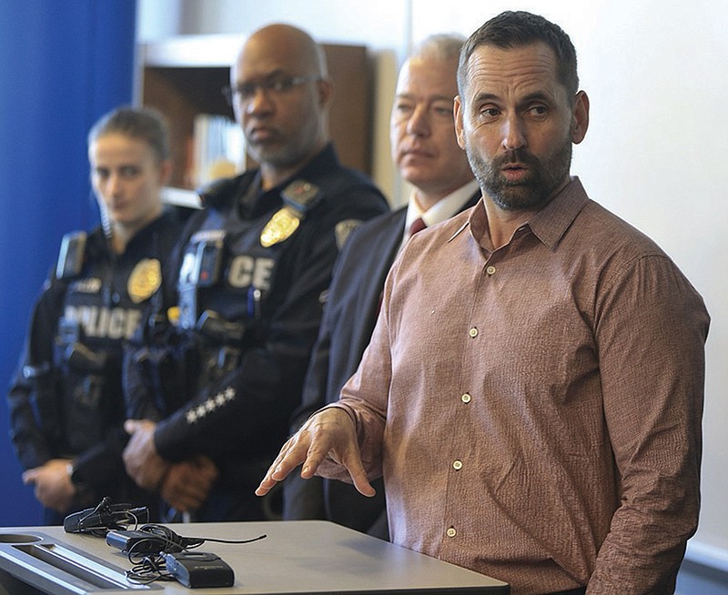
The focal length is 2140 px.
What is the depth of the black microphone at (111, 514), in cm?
287.9
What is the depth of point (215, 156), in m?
7.013
